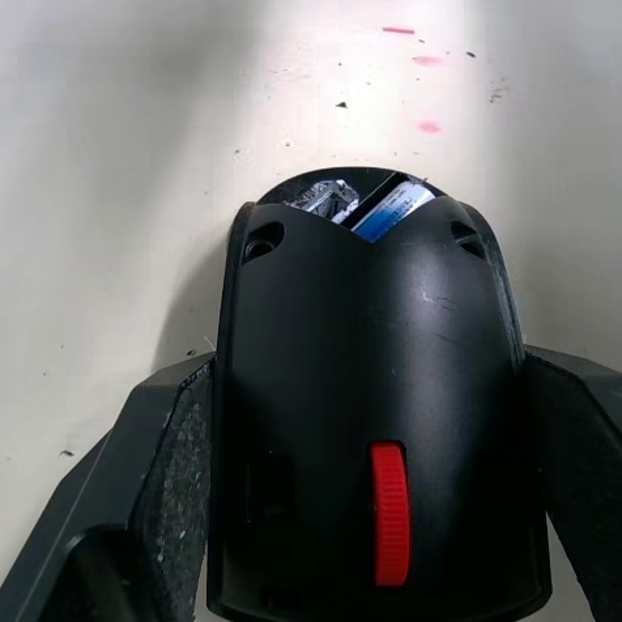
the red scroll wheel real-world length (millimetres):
20
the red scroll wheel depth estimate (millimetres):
73
